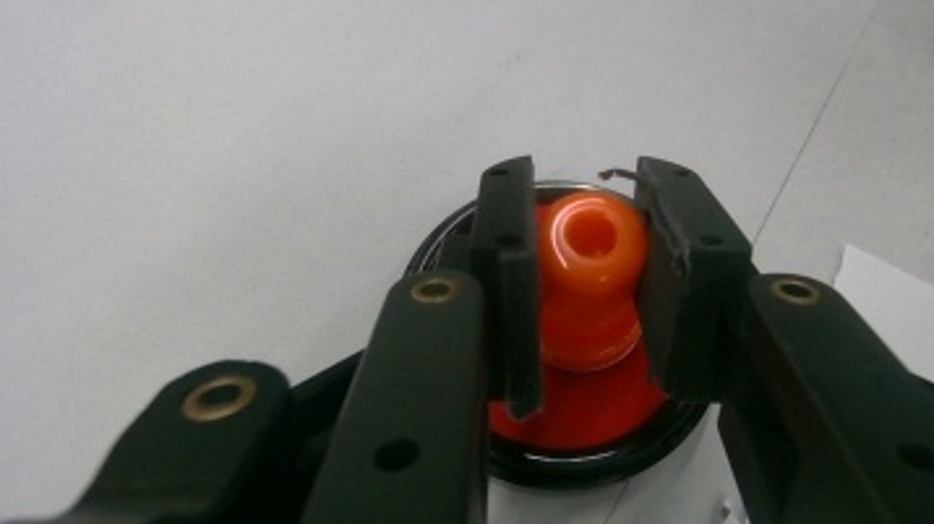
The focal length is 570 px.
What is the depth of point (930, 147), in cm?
15.9
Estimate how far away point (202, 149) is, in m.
0.15
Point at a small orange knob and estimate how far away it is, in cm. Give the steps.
Location: (593, 246)
Endpoints: (592, 194), (592, 368)
Apparent size = 368 − 194 = 174 px
Actual size ≈ 3.2 cm
Depth = focal length × actual size ÷ apparent size = 570 × 3.2 ÷ 174 = 10.5 cm
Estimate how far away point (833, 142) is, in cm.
15.9
